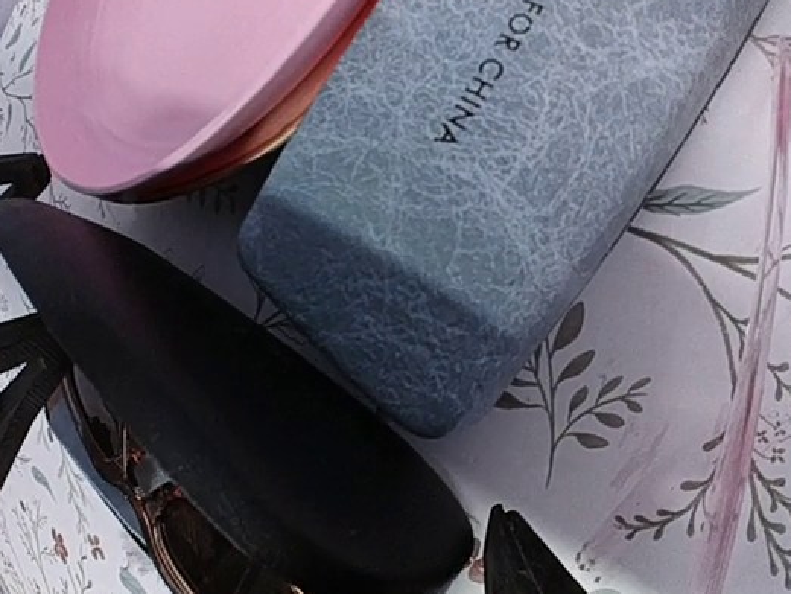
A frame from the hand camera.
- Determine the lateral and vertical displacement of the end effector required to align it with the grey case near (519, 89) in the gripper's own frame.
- 23 mm to the right; 80 mm up
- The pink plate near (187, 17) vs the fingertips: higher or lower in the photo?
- higher
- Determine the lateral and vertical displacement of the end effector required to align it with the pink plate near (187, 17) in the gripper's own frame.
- 68 mm to the left; 100 mm up
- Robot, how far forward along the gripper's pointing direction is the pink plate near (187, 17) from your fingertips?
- 122 mm
